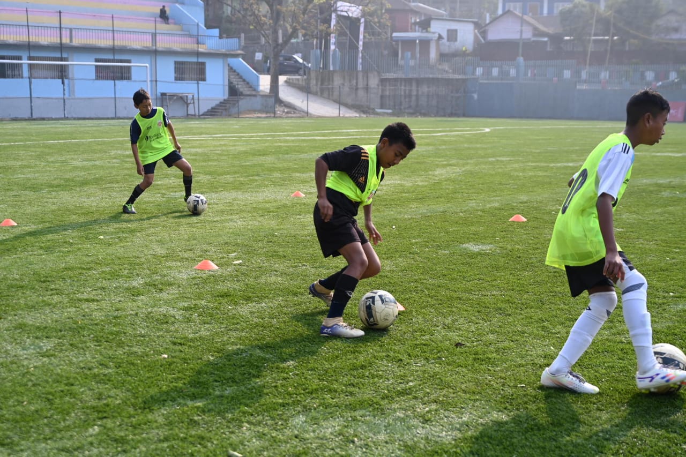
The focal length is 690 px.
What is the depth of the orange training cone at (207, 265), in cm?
606.2
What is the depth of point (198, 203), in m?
8.594
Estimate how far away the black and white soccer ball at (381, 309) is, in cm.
457.8
